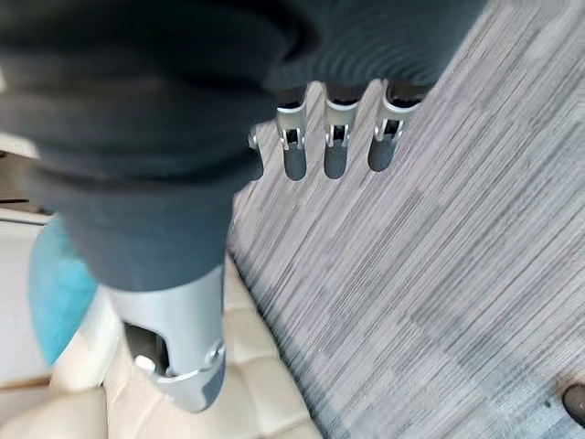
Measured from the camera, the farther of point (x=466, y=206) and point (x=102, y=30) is point (x=466, y=206).
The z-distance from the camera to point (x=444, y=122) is 25.2 inches.
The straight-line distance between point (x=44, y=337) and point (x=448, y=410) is 42.1 inches.
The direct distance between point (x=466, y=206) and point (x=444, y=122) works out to 7.8 inches.
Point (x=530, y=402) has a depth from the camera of 19.0 inches.
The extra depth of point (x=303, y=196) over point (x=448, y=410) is 13.9 inches.
